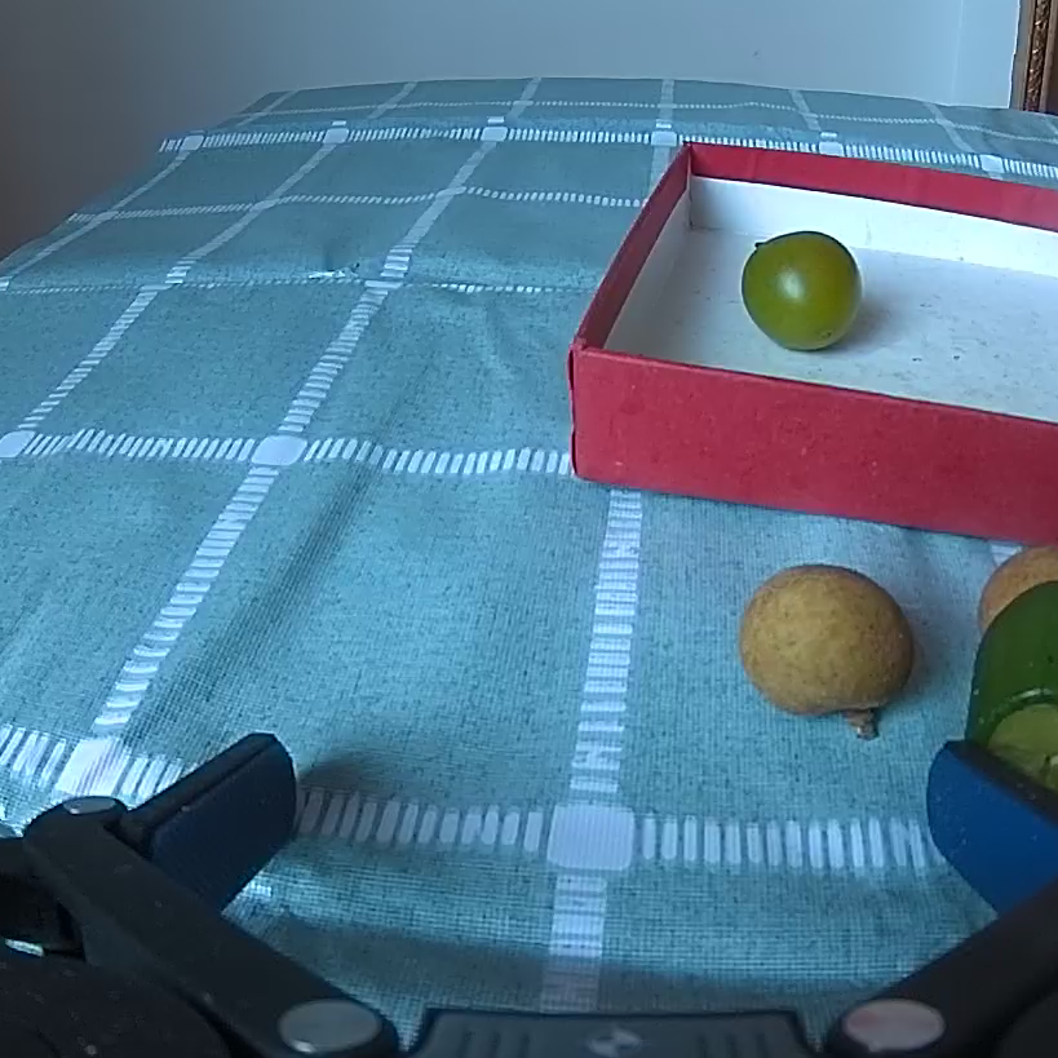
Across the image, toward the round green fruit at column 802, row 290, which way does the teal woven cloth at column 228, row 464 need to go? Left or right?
right
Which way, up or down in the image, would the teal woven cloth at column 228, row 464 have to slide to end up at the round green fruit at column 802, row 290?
up
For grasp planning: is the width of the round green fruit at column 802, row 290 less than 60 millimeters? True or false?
true
